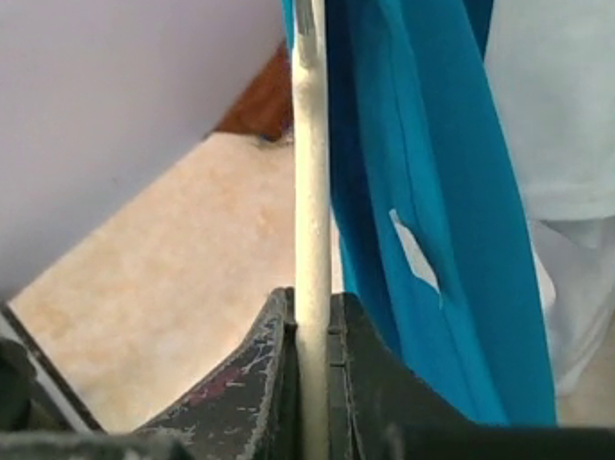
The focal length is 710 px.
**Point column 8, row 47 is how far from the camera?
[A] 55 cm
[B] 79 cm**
B

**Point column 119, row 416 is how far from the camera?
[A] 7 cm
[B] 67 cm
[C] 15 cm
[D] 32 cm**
B

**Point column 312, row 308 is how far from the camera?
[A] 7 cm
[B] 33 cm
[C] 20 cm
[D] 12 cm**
D

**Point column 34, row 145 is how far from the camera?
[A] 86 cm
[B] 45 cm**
A

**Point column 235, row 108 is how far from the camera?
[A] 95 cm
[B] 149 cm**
A

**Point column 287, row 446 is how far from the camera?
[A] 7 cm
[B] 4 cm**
A

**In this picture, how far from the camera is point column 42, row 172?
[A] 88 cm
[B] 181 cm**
A

